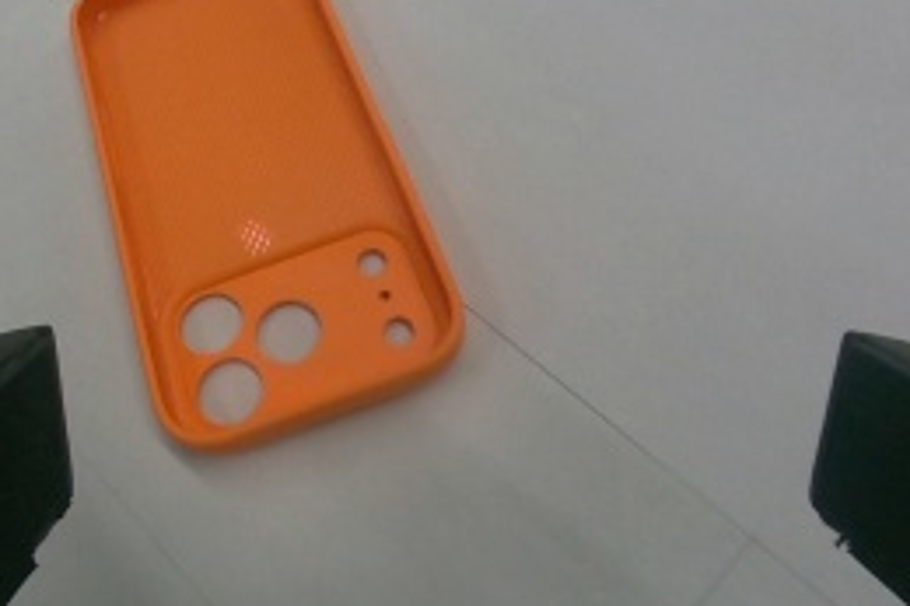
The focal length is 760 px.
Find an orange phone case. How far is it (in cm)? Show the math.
Location: (271, 222)
Edges: (116, 234), (386, 138)
Span in the image = √((386 − 116)² + (234 − 138)²) = 287 px
True span ≈ 7.7 cm
Depth = focal length × true span ÷ span in the image = 760 × 7.7 ÷ 287 = 20.4 cm
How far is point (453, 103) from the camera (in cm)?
21.2
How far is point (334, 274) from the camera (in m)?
0.195
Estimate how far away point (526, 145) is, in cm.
20.5
